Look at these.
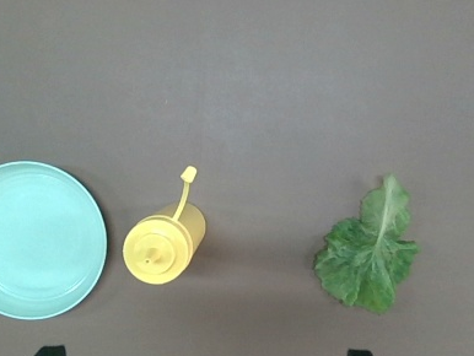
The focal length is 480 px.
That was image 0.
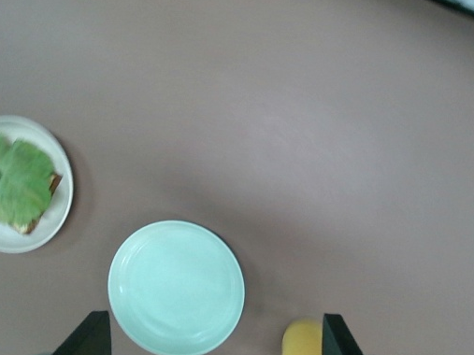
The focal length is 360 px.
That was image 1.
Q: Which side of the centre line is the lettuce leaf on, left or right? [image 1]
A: left
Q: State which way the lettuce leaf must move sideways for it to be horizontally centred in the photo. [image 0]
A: left
